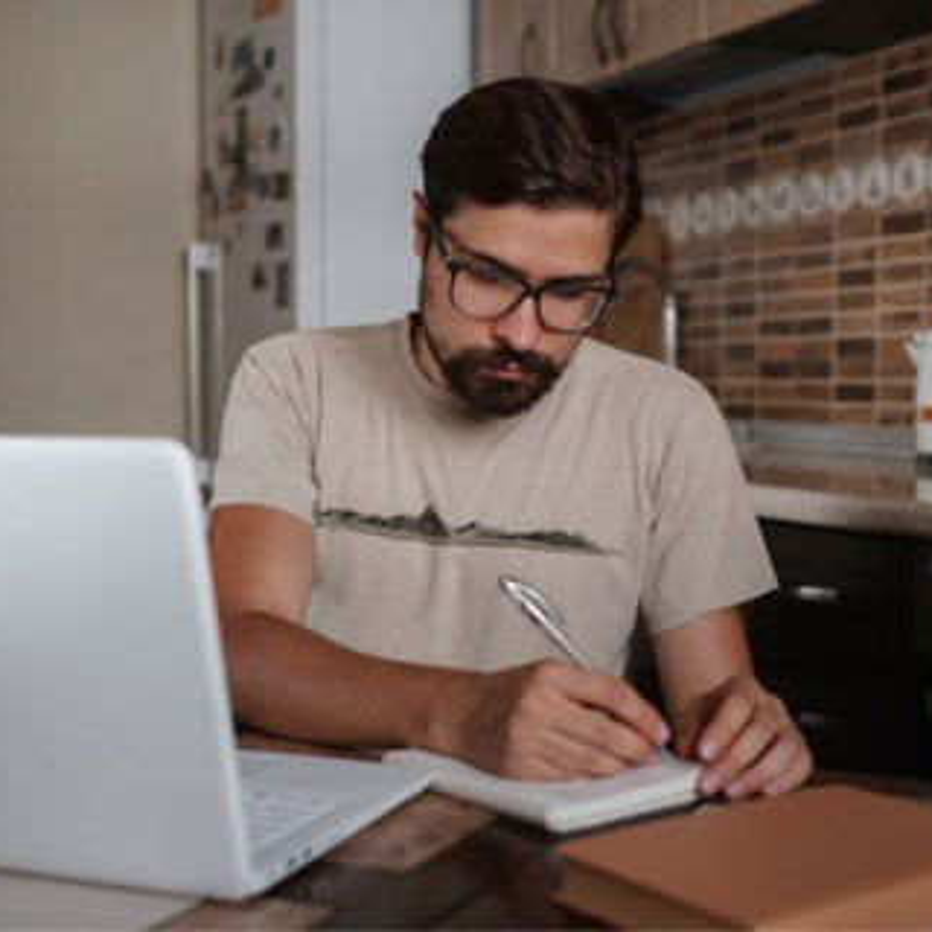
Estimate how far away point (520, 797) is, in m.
0.884
